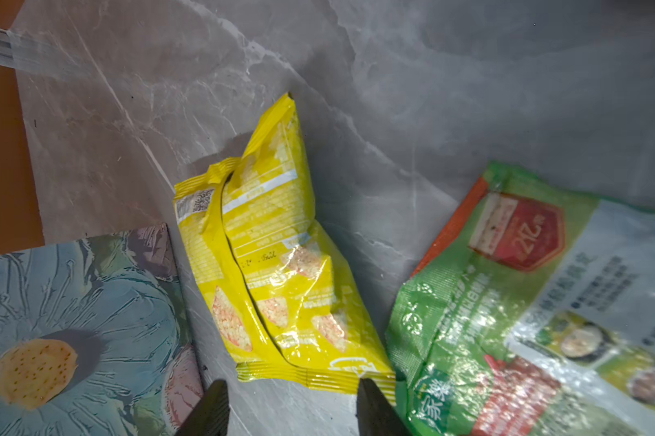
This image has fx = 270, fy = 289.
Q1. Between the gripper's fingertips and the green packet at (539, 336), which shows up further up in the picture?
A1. The green packet at (539, 336)

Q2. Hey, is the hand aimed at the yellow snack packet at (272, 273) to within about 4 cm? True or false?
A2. True

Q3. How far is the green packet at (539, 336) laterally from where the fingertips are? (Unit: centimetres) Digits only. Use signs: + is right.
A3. 9.1

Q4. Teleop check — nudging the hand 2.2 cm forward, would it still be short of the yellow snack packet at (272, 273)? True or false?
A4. True

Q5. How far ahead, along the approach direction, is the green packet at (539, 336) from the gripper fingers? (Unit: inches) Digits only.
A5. 0.6

